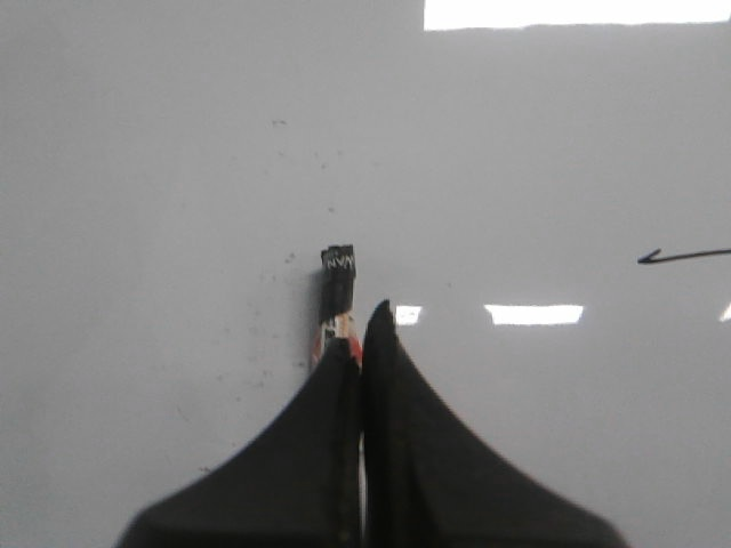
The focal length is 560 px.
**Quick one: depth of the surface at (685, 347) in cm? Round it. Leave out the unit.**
35

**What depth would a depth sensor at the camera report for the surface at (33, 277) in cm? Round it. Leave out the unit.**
35

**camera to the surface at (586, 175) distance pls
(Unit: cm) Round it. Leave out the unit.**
37

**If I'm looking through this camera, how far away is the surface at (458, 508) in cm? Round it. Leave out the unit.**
6

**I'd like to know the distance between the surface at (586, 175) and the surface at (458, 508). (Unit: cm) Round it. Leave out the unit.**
35

